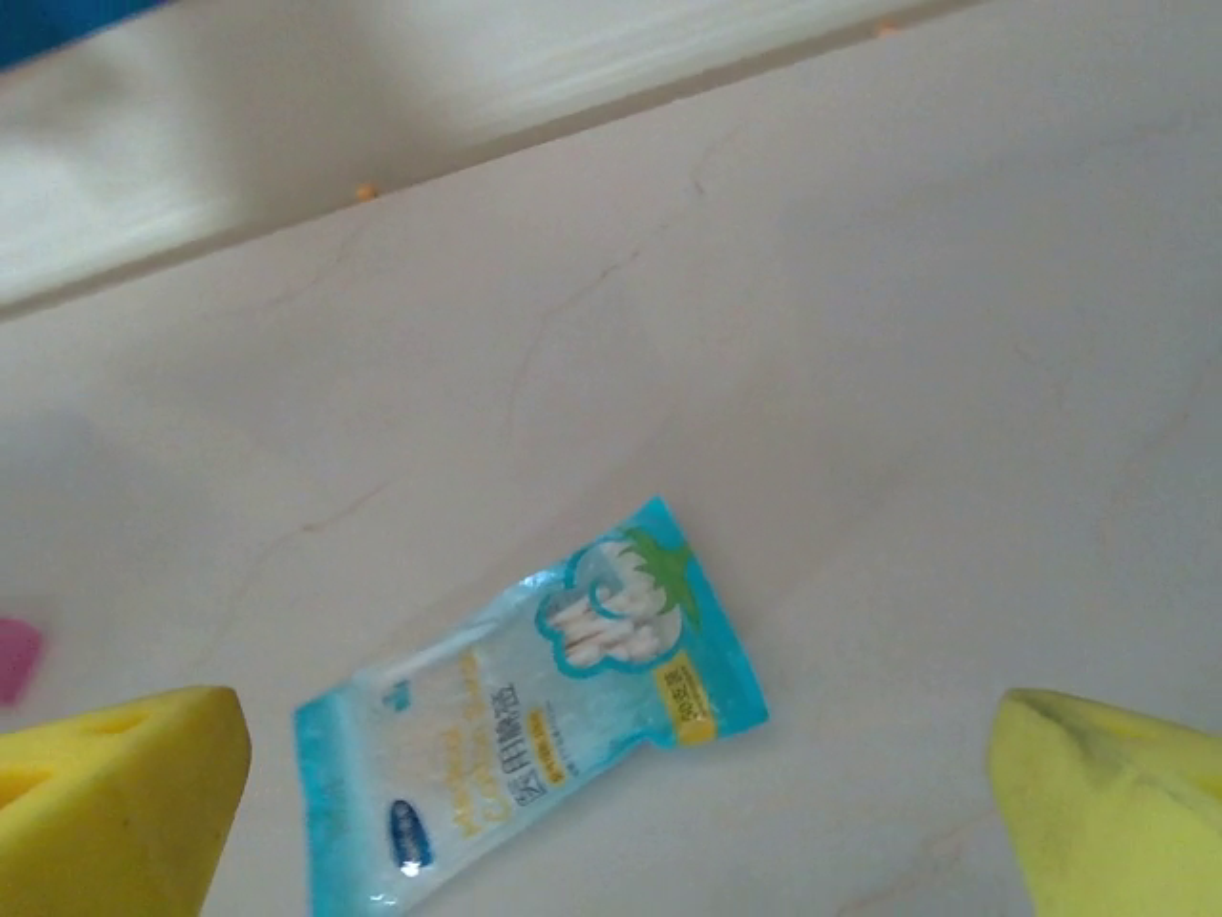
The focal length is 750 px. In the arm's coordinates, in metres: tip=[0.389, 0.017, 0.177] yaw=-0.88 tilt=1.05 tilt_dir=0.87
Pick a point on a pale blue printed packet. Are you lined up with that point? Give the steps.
Pale blue printed packet: at (535, 715)
Going straight down, the gripper lands at: (776, 839)
Error right in the image ≈ -0.072 m
Error up in the image ≈ 0.036 m
Image right, in the arm's axes = (cos(yaw), sin(yaw)) = (cos(-0.88), sin(-0.88)) = (0.637, -0.771)
Image up, in the arm's axes = (-sin(yaw), cos(yaw)) = (0.771, 0.637)
Move = error right * image right + error up * image up = -0.072 * (0.637, -0.771) + 0.036 * (0.771, 0.637) = (-0.018, 0.078) m
Target = tip + move = (0.389, 0.017) + (-0.018, 0.078) = (0.371, 0.095) m
Length of the move = sqrt((-0.018)^2 + 0.078^2) = 0.080 m
Lined up (within 0.02 m)? 0.080 >= 0.02, so no
